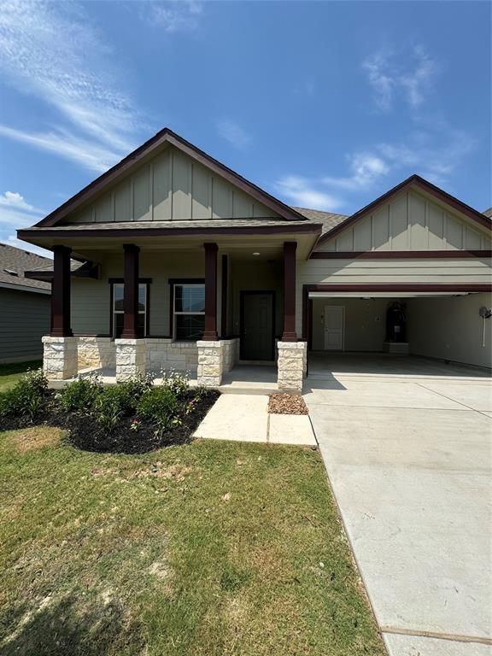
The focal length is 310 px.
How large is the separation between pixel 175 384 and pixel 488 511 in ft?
15.2

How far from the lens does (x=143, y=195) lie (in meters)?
7.59

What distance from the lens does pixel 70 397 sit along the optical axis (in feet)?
17.3

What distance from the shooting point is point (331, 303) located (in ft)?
50.8

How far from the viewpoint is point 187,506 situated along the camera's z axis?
2740 mm

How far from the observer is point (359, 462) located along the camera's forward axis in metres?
3.55

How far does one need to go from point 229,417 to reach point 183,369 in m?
3.56

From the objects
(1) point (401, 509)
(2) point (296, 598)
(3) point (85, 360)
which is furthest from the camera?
(3) point (85, 360)

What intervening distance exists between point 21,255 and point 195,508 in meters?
17.3

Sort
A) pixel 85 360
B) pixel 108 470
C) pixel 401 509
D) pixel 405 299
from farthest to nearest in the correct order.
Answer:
pixel 405 299, pixel 85 360, pixel 108 470, pixel 401 509

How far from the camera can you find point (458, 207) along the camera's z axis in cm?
850

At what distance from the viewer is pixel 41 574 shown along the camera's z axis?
207 centimetres

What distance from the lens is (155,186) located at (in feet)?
24.9

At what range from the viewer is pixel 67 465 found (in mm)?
3531

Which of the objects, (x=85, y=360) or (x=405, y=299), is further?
(x=405, y=299)

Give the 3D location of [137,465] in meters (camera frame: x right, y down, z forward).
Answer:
(-1.25, 1.59, 3.54)

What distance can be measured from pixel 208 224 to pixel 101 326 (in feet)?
16.5

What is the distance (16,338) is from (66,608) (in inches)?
495

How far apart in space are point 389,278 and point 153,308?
6962mm

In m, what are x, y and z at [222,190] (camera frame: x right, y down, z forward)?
(-0.57, -3.35, 7.42)

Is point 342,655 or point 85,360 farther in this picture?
point 85,360

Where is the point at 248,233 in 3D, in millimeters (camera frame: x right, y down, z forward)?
(64, -2024, 6543)
